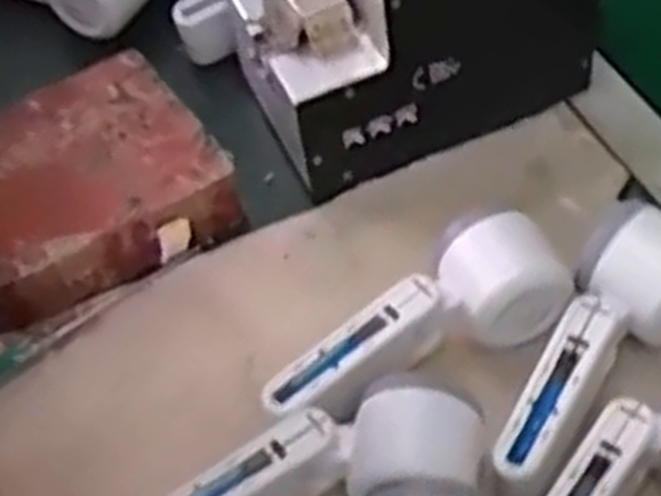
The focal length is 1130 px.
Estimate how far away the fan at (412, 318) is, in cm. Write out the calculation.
Edges: (275, 416), (528, 216)
True size: about 16.3 cm
Apparent size = sqrt((528 - 275)^2 + (416 - 216)^2) = 323 px
Depth = focal length * true size / apparent size = 1130 * 16.3 / 323 = 57.0 cm
